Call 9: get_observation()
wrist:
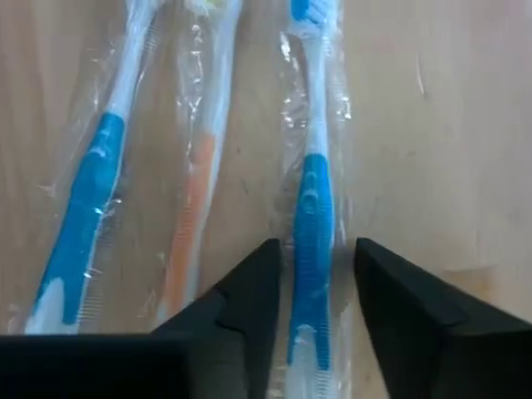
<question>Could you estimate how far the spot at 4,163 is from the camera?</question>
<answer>roughly 10.8 centimeters</answer>
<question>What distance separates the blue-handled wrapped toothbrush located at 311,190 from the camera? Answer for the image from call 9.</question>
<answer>roughly 9.6 centimeters</answer>
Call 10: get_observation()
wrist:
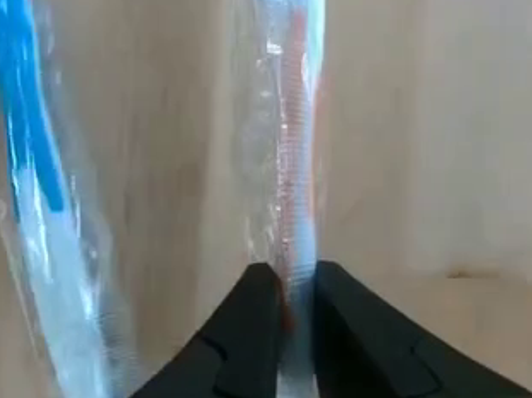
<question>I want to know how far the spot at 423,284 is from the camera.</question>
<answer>roughly 12.2 centimeters</answer>
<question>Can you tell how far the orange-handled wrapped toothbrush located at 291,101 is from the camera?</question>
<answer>roughly 11.8 centimeters</answer>
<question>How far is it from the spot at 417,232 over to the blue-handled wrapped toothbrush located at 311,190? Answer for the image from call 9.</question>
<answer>roughly 3.5 centimeters</answer>
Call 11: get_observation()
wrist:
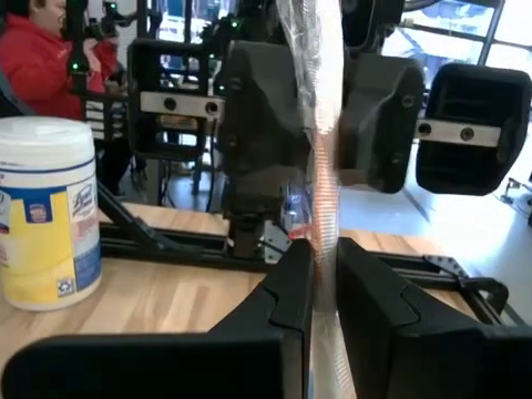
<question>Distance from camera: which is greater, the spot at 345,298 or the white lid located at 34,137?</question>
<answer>the white lid located at 34,137</answer>
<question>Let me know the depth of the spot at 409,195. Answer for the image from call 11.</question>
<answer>roughly 315.2 centimeters</answer>
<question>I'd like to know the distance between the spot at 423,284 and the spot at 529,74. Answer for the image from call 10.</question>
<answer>roughly 5.1 centimeters</answer>
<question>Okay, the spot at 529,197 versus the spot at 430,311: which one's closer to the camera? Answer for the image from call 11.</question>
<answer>the spot at 430,311</answer>
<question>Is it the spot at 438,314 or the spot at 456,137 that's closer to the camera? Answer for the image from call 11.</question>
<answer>the spot at 438,314</answer>
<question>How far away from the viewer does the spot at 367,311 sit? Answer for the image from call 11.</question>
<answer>roughly 7.3 centimeters</answer>
